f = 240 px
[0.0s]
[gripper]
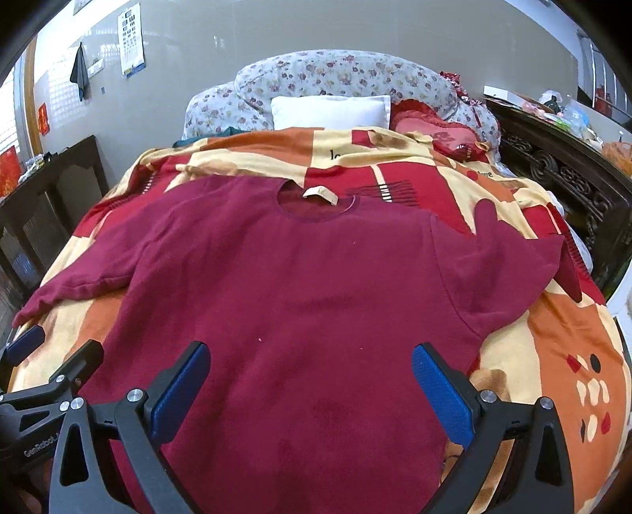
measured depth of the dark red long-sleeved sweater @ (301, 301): 21.3 centimetres.
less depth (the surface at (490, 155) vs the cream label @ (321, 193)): The cream label @ (321, 193).
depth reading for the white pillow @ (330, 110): 65.0 centimetres.
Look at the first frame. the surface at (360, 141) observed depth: 43.6 centimetres.
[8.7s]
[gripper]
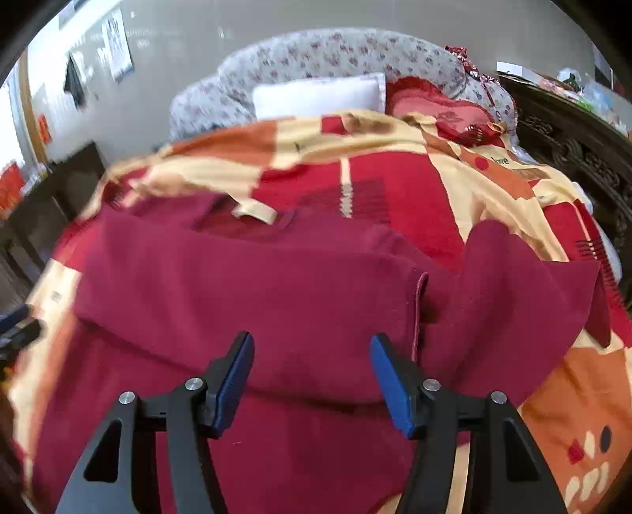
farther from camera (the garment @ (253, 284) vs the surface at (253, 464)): The garment @ (253, 284).
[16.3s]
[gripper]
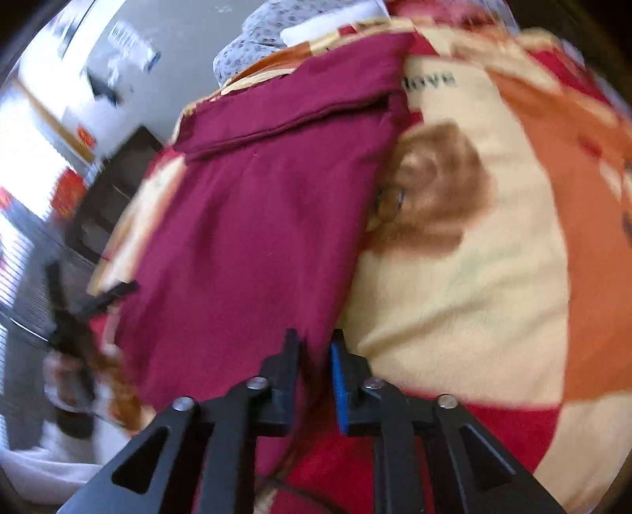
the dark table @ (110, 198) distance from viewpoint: 169.4 centimetres.
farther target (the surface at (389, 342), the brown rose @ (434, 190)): The brown rose @ (434, 190).
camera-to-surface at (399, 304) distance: 11.7 centimetres.
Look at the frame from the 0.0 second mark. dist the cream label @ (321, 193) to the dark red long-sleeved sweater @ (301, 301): 16.9 centimetres.
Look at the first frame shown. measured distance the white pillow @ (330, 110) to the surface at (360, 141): 33.3 centimetres.
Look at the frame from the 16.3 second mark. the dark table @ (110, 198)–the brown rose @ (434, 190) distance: 267.0 centimetres.
